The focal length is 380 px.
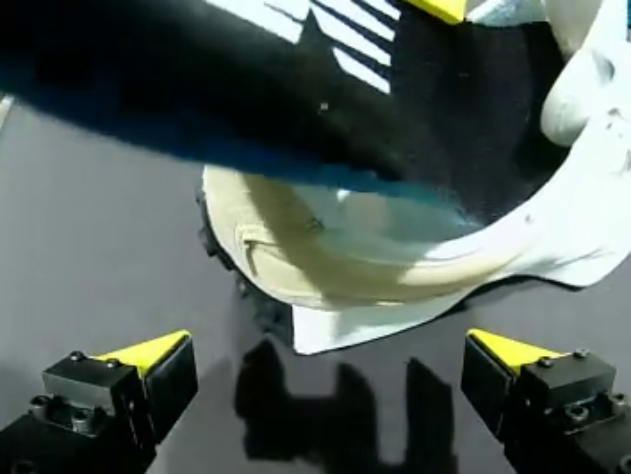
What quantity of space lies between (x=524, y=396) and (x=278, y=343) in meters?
0.128

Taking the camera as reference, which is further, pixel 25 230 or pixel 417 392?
pixel 25 230

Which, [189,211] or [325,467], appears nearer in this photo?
[325,467]

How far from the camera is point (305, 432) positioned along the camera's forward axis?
0.527 feet

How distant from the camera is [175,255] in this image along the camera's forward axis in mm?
200

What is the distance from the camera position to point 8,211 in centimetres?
22.7

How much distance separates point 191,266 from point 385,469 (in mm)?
143

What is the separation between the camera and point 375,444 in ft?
0.510

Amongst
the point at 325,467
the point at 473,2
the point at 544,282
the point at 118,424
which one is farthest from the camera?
the point at 473,2

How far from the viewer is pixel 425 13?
0.214ft

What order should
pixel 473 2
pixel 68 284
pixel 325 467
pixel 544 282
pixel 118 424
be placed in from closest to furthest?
pixel 118 424 → pixel 325 467 → pixel 544 282 → pixel 68 284 → pixel 473 2

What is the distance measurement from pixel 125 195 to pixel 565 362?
0.238m

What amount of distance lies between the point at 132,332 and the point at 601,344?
256 mm

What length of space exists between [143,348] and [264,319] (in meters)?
0.089

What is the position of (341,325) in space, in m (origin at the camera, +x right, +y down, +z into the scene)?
(0.011, 0.039, 0.163)

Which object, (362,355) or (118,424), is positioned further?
(362,355)

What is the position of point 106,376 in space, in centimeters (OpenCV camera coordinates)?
(-4.6, 3.2, 7.0)

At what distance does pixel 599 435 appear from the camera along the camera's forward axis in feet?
0.153

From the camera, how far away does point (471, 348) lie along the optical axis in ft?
0.334

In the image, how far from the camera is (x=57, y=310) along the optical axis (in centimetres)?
19.3

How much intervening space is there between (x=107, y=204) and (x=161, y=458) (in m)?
0.157

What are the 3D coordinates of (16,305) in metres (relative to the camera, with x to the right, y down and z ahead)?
(-0.204, 0.052, 0.196)

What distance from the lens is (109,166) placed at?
0.751ft
